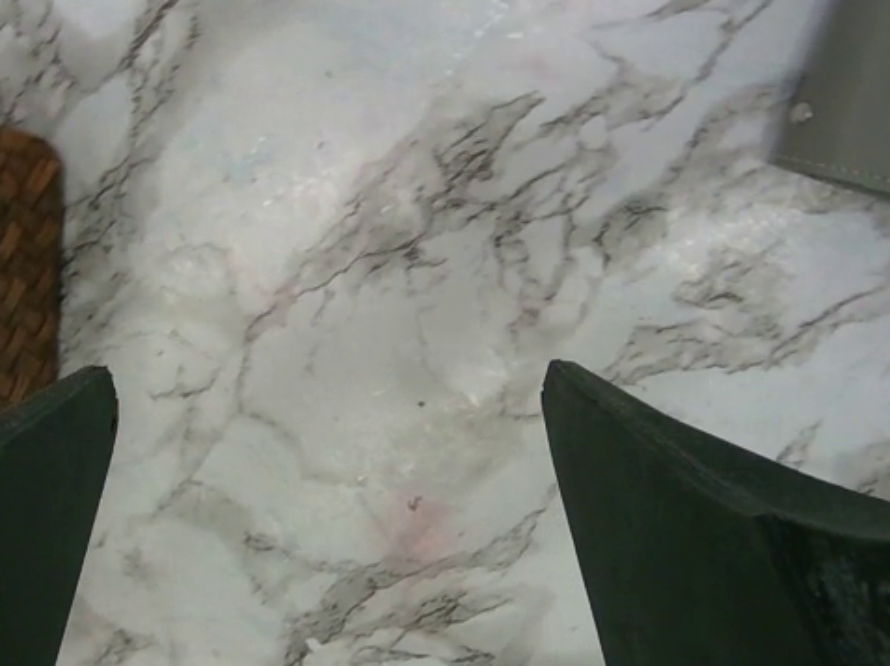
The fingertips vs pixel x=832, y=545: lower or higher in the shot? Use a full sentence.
In the shot, the fingertips appear higher than pixel x=832, y=545.

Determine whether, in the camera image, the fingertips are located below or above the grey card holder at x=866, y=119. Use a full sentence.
The fingertips appear below the grey card holder at x=866, y=119 in the camera image.

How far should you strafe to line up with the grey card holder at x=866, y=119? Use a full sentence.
With respect to the gripper tips, the lateral displacement of the grey card holder at x=866, y=119 is 149 millimeters to the right.

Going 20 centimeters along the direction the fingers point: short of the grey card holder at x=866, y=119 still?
No.

